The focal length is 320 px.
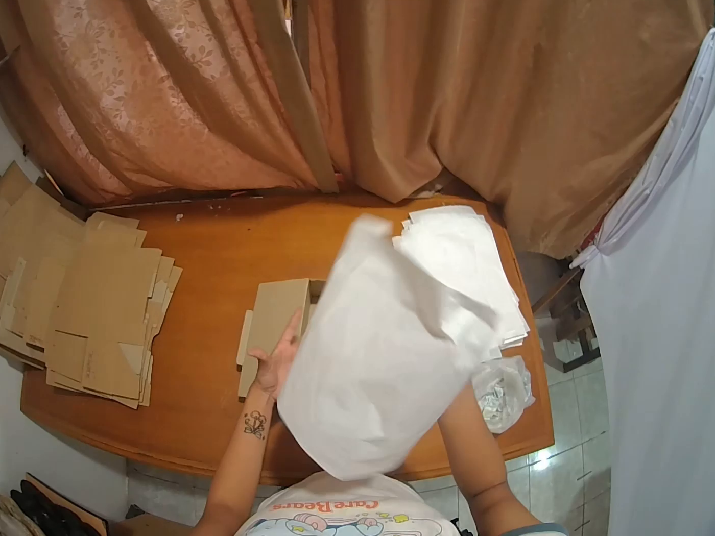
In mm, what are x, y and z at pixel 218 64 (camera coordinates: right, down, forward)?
(-273, -402, 483)

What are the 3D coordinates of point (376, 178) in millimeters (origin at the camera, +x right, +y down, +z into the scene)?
(53, -242, 829)

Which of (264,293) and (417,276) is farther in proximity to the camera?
(264,293)

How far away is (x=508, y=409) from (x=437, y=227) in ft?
1.715

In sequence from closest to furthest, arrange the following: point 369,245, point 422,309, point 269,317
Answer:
point 422,309 < point 369,245 < point 269,317

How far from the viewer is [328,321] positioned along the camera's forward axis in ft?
1.048

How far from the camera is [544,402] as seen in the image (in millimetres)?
649

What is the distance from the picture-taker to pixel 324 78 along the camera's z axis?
61.6cm

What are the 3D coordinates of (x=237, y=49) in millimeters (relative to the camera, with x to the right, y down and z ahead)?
(-216, -400, 445)

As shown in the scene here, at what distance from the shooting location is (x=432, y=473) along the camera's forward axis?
60.0cm

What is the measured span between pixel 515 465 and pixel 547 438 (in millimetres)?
761

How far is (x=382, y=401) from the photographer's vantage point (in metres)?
0.250

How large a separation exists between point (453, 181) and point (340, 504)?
984 millimetres

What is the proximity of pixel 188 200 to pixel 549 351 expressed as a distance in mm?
1811

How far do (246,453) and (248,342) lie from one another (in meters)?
0.300

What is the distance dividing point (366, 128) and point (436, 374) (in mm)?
593

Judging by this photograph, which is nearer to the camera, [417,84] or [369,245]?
[369,245]

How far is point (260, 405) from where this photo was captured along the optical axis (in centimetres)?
44.4

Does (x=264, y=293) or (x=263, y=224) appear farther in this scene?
(x=263, y=224)

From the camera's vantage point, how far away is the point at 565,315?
1510mm

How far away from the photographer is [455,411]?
0.327 meters

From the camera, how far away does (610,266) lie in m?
0.767

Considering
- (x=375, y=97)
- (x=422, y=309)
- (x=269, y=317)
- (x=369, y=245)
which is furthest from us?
(x=269, y=317)
